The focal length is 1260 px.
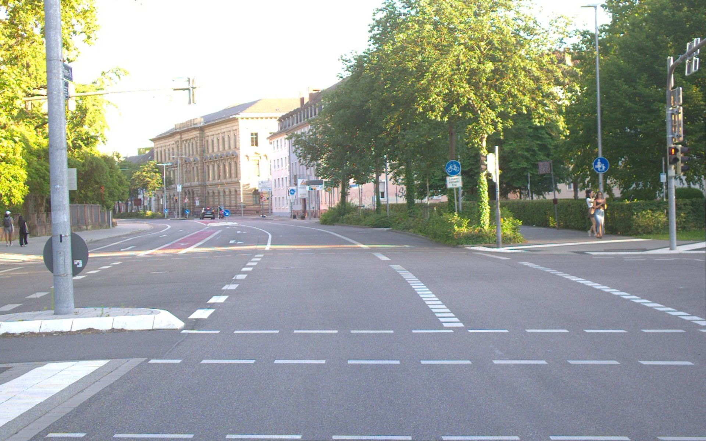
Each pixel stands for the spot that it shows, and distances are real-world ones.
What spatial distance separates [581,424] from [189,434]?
107 inches

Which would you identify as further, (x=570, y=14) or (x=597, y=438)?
(x=570, y=14)

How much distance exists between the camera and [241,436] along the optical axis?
832cm

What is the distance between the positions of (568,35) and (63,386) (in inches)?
1346

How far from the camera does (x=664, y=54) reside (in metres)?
46.7

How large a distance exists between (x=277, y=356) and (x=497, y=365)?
2.26 meters

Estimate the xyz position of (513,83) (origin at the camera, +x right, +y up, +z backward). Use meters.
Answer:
(5.34, 4.30, -41.18)

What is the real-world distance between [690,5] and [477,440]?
137 ft

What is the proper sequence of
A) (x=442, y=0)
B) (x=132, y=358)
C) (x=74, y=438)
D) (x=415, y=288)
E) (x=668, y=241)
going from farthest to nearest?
(x=442, y=0) → (x=668, y=241) → (x=415, y=288) → (x=132, y=358) → (x=74, y=438)

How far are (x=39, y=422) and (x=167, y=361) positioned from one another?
3.40m

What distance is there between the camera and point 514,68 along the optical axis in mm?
43194

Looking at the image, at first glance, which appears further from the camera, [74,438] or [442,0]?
[442,0]

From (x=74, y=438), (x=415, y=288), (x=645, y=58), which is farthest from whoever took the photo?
(x=645, y=58)

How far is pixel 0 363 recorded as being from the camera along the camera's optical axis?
503 inches

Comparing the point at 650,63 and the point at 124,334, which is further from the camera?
the point at 650,63

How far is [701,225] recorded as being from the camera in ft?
146

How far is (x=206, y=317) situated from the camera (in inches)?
682

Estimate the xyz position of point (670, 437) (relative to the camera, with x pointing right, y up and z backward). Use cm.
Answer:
(210, -145, -828)

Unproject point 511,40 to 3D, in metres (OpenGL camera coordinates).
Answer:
(5.67, 6.16, -44.44)

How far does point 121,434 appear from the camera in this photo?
841cm

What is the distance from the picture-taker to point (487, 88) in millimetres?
45430

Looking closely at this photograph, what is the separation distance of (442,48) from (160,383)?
3320cm

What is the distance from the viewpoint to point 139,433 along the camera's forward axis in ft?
27.7
